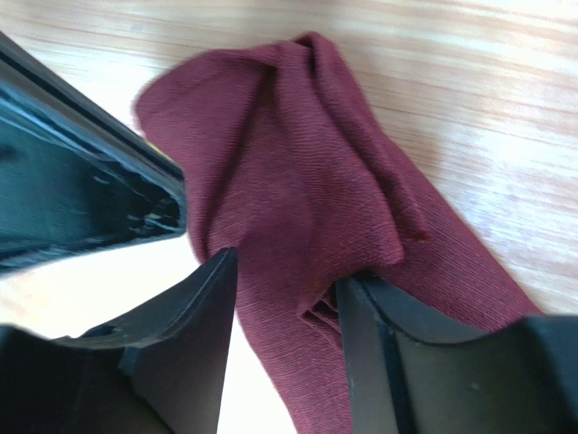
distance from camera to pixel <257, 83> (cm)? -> 15.1
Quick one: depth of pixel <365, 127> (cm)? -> 13.5
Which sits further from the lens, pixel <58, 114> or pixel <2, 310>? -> pixel <2, 310>
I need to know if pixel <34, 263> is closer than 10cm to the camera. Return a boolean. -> True
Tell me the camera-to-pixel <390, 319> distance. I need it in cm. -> 8.2
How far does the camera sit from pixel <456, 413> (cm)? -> 5.3
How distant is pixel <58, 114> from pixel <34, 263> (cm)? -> 3.0
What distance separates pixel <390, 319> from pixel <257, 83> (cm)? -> 10.6
